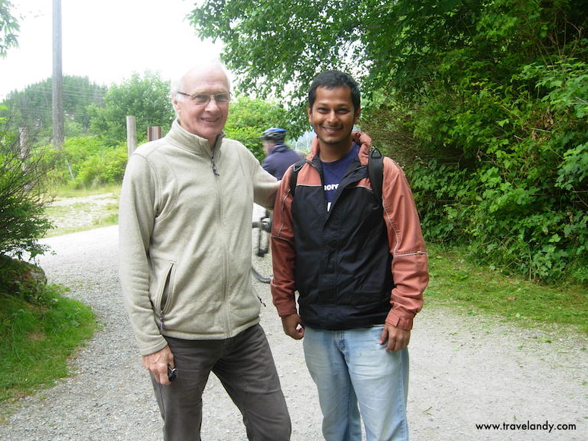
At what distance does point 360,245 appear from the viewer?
2.35m

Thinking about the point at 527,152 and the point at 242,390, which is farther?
the point at 527,152

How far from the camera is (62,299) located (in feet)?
20.2

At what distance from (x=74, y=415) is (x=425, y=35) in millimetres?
7717

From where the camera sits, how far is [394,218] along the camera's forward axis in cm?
227

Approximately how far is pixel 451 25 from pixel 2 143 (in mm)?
6859

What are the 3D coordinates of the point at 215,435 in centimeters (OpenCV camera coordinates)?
(-52, 142, 366)

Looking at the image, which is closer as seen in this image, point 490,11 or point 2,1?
point 2,1

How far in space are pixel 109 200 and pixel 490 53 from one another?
46.2ft

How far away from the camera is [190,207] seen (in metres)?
2.31

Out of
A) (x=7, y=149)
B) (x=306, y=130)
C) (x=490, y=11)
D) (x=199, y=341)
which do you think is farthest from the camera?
(x=306, y=130)

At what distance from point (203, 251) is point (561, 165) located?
18.8 ft

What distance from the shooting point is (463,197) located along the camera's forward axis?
8.95 meters

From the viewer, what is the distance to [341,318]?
2.36m

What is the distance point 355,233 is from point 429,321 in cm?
407

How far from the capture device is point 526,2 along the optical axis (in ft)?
24.0

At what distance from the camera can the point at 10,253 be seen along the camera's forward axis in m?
6.09

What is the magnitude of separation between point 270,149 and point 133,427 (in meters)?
4.52

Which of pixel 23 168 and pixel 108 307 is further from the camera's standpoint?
pixel 108 307

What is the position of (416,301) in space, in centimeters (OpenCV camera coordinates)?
(50, 33, 224)

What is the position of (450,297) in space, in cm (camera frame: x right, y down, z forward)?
(199, 98, 704)

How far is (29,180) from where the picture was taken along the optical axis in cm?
529

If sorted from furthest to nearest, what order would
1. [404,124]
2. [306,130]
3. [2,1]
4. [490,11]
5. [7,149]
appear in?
[306,130] → [404,124] → [490,11] → [2,1] → [7,149]
